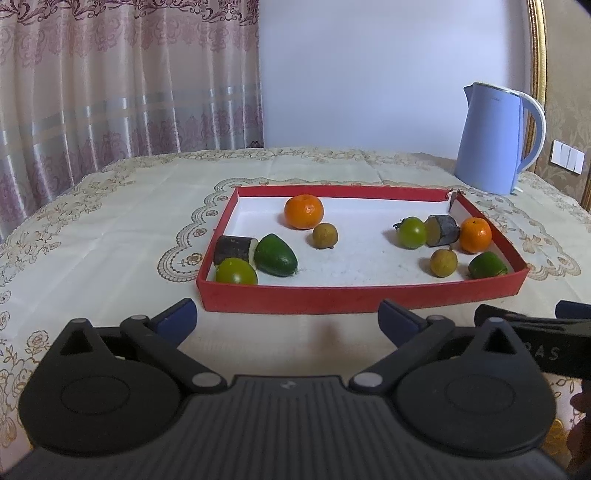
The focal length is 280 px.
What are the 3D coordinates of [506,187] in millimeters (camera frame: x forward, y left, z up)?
(457, -475, 102)

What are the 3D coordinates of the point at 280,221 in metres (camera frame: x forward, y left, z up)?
(0.344, 0.010, 0.016)

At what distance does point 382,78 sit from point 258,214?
3.275 feet

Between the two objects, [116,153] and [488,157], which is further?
[116,153]

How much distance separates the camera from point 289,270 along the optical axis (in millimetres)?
246

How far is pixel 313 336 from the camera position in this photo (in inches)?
7.80

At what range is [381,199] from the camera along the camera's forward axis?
0.362m

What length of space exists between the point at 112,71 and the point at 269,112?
0.818 meters

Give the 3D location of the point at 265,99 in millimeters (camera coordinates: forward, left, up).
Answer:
(1274, 114, 678)

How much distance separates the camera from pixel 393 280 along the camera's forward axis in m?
0.250

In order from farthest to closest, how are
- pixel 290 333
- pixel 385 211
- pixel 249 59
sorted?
pixel 249 59
pixel 385 211
pixel 290 333

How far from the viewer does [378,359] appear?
176 millimetres

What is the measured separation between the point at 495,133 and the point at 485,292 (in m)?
0.418

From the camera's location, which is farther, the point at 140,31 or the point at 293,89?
the point at 293,89

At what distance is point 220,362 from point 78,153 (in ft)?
2.732

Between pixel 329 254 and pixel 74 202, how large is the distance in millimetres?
501

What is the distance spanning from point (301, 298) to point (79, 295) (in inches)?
8.97

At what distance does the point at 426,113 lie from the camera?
3.247 feet

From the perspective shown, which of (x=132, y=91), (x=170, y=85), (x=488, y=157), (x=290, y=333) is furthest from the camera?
(x=170, y=85)

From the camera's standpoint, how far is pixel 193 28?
2.642 feet

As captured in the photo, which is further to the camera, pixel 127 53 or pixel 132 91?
pixel 132 91

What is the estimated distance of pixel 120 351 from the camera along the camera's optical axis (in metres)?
0.081

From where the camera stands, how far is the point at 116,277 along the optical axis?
25.0 centimetres
